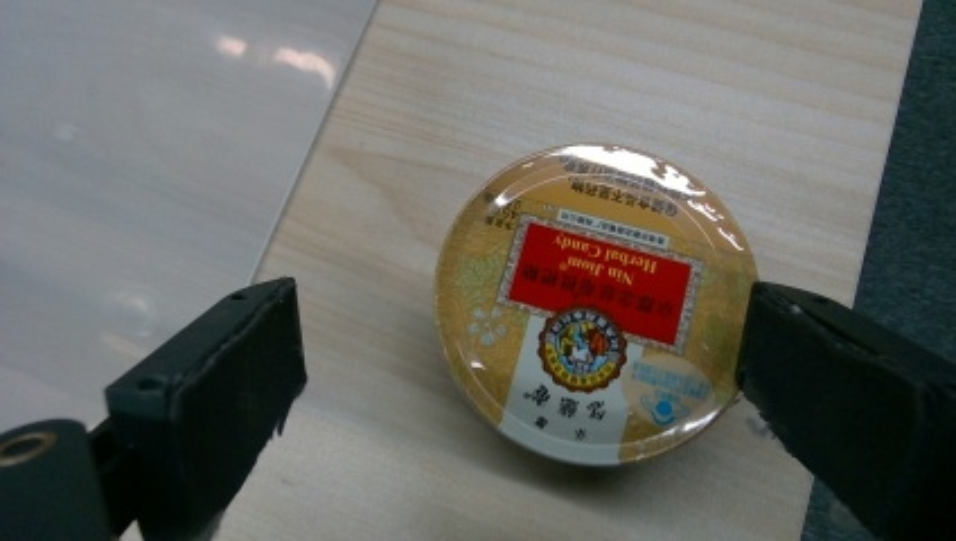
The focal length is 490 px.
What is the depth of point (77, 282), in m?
0.139
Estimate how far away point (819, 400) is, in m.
0.073
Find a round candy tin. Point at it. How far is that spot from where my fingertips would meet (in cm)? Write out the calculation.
Where the fingertips would meet: pixel (515, 298), depth ≈ 11.2 cm
Round candy tin: pixel (596, 278), depth ≈ 10.6 cm
Forward = object depth - fingertip depth = 10.6 - 11.2 = -0.6 cm
Right of the fingertips ≈ 1.7 cm
Down from the fingertips ≈ -0.5 cm
Straight-line distance = √(forward² + right² + down²) = √((-0.6)² + 1.7² + (-0.5)²) = 1.9 cm
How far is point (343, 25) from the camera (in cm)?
14.9
